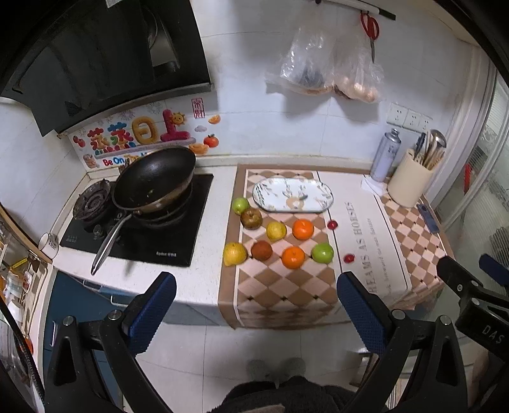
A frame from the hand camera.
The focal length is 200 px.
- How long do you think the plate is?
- Around 0.278 m.
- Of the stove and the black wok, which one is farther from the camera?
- The black wok.
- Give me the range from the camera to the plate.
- Around 0.669 m.
